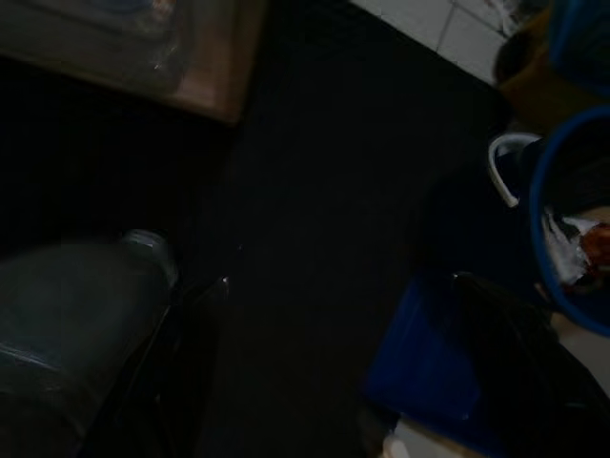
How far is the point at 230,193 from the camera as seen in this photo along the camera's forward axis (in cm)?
44.7

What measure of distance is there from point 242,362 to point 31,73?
1.244 ft

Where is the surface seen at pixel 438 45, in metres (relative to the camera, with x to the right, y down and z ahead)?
(0.187, -0.252, 0.546)

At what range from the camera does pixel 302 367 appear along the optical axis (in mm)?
467

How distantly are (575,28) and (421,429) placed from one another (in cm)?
53.3

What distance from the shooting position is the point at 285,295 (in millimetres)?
462

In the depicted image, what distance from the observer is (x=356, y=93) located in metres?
0.502

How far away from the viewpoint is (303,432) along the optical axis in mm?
467

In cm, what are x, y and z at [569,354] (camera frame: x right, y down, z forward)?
(5.0, 2.5, 7.3)

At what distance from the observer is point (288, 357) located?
18.16 inches

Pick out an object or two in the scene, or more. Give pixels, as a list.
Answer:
- clear plastic bottle [77,295]

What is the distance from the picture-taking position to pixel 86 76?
392 mm

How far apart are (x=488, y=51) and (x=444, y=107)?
4.80 inches

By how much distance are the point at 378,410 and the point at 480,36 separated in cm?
54.8

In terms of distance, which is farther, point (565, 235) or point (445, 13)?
point (445, 13)

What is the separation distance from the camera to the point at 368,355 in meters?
0.493
